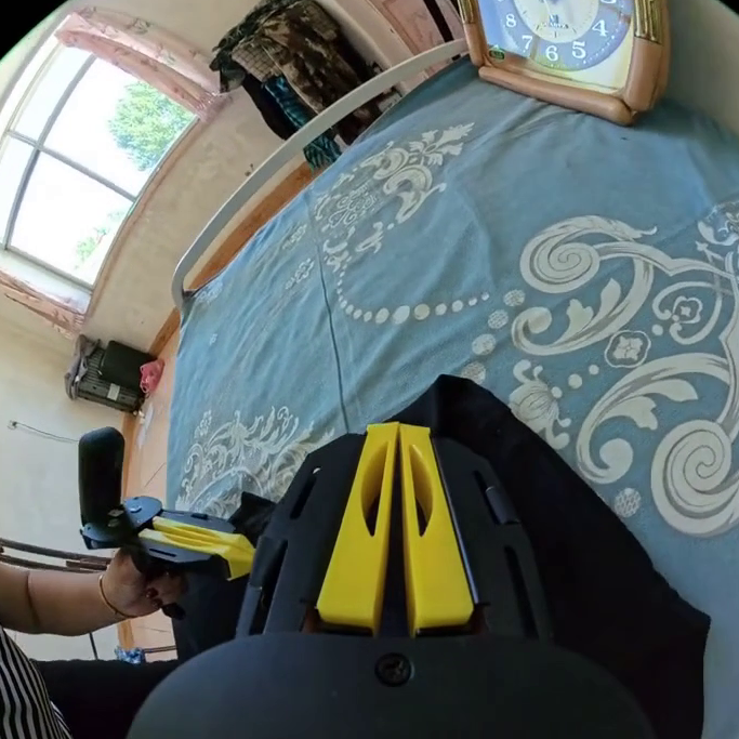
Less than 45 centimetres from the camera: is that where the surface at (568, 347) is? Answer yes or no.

Yes.

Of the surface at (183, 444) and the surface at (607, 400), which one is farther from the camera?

The surface at (183, 444).

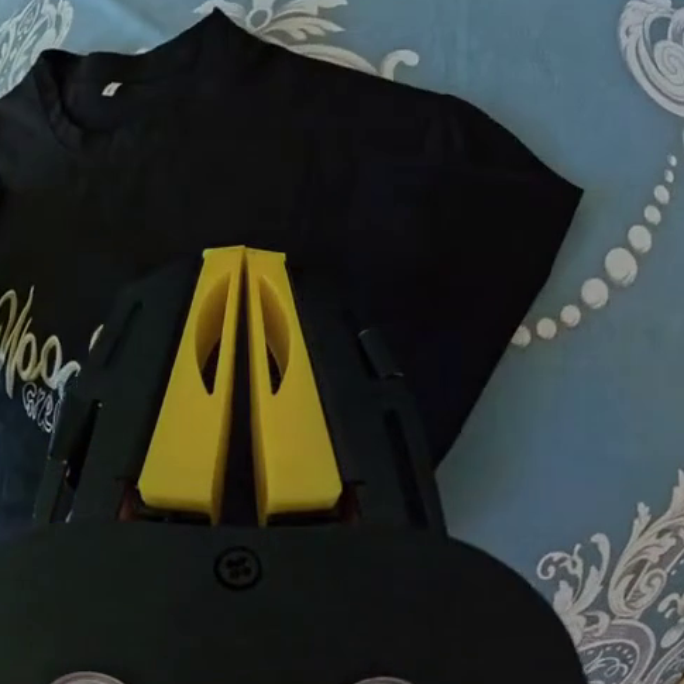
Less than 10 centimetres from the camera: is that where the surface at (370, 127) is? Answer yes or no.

No.

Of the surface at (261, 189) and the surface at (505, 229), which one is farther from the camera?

The surface at (261, 189).

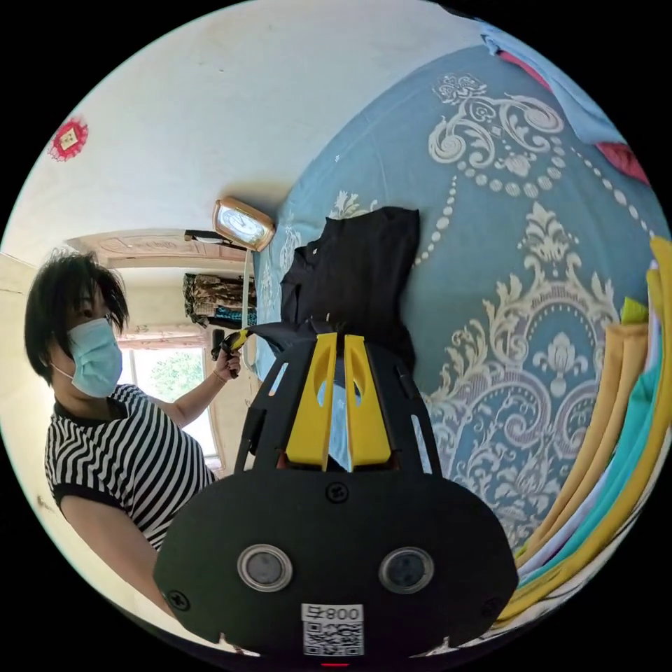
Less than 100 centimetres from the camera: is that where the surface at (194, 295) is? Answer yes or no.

No.

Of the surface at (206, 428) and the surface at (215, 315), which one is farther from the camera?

The surface at (206, 428).

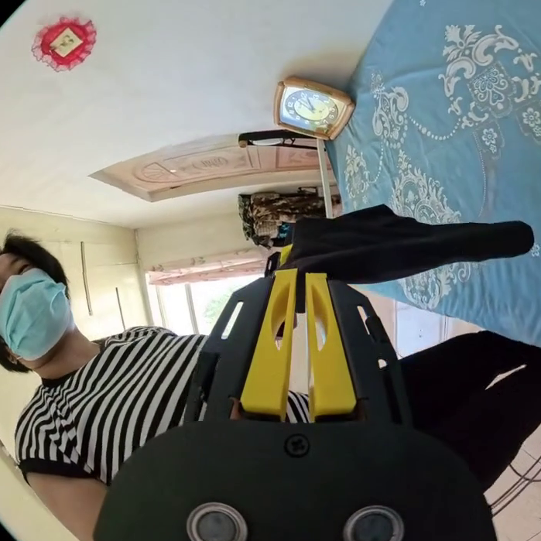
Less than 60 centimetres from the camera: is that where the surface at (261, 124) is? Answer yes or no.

No.

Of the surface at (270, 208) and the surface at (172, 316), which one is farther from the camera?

The surface at (172, 316).

